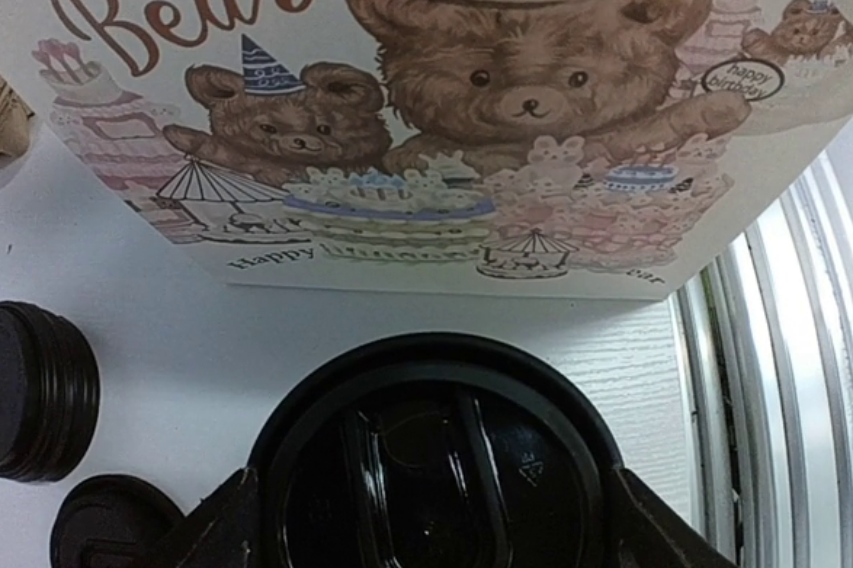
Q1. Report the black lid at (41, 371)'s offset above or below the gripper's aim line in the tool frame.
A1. 3.6 centimetres down.

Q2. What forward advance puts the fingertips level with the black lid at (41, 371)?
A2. 6.6 centimetres.

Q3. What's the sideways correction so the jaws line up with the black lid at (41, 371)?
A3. 17.8 centimetres left.

